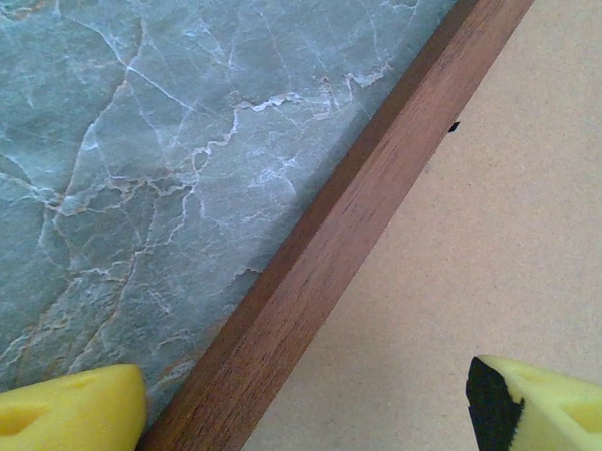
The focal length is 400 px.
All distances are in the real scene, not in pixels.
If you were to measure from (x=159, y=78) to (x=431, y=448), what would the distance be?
0.137 metres

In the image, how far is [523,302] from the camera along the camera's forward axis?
5.59 inches

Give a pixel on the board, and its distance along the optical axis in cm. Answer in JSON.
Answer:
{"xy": [509, 218], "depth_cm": 13.7}

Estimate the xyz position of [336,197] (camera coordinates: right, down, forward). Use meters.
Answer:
(0.009, -0.007, 0.095)

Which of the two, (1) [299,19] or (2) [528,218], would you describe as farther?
(2) [528,218]

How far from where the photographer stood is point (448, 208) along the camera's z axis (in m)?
0.127

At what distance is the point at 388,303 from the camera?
0.118 meters

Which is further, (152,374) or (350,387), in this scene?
(350,387)

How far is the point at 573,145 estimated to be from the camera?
0.149 meters

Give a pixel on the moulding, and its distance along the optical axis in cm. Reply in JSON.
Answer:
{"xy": [328, 260], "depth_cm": 9.3}

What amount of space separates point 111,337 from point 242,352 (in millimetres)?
31

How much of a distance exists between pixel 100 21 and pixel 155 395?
0.283 feet

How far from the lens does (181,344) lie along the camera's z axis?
0.314ft

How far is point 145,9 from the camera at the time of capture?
0.090 meters

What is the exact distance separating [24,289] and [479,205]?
12.9 centimetres

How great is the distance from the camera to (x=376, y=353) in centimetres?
11.8

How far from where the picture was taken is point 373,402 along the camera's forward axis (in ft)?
0.389

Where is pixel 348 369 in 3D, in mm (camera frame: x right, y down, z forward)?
(14, 42, 114)

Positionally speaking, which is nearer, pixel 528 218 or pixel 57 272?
pixel 57 272
